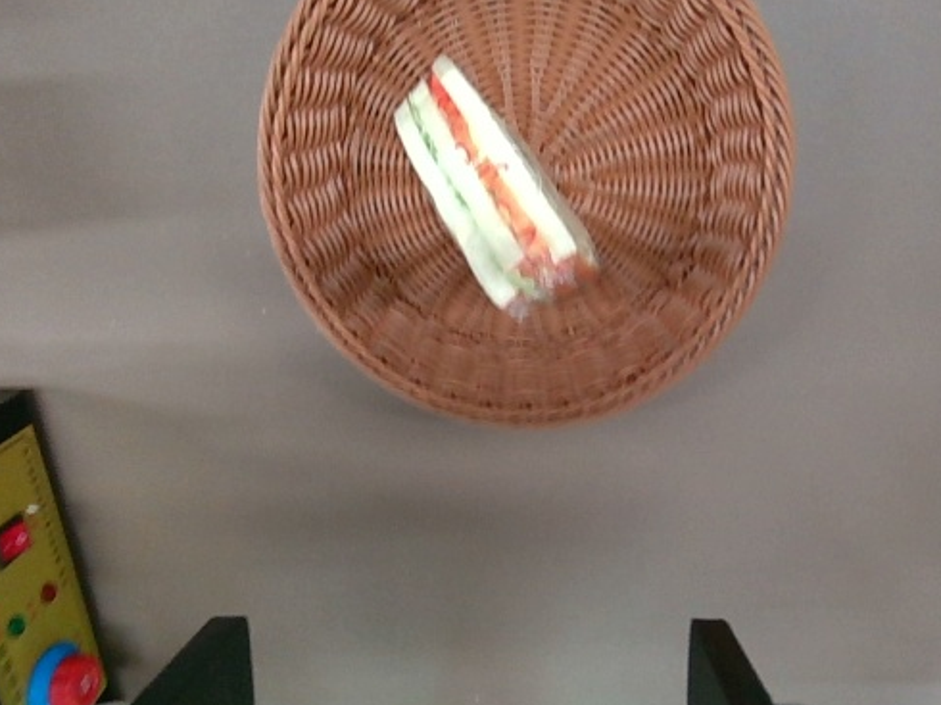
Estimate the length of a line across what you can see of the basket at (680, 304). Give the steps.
Actual size: about 29.2 cm
Edges: (258, 172), (792, 172)
Apparent size = 792 - 258 = 534 px
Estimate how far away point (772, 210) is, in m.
0.41
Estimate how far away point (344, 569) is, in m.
0.57
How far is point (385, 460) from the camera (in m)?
0.53
